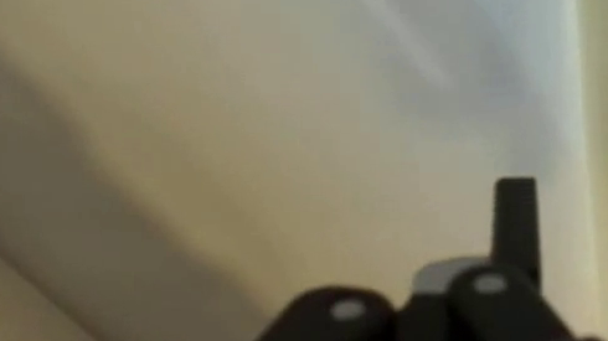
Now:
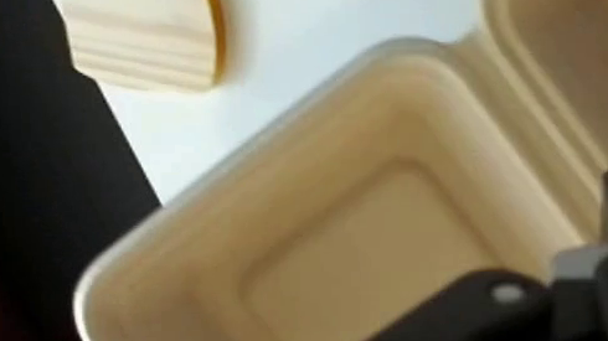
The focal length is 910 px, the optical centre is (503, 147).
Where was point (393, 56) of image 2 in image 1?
out of view
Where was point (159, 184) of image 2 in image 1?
out of view
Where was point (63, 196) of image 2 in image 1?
out of view
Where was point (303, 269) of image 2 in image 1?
out of view
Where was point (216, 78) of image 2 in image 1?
out of view
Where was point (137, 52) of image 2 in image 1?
out of view
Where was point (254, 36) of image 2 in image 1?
out of view
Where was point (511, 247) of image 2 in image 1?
out of view
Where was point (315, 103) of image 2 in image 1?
out of view
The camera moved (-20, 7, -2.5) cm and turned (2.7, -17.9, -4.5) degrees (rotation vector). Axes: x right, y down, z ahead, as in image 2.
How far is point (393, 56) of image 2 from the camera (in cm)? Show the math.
Same point in image 1: out of view, so can't triangulate
Depth by eye ≈ 26.1 cm
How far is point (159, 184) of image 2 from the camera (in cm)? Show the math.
Same point in image 1: out of view, so can't triangulate
Depth by eye ≈ 37.7 cm
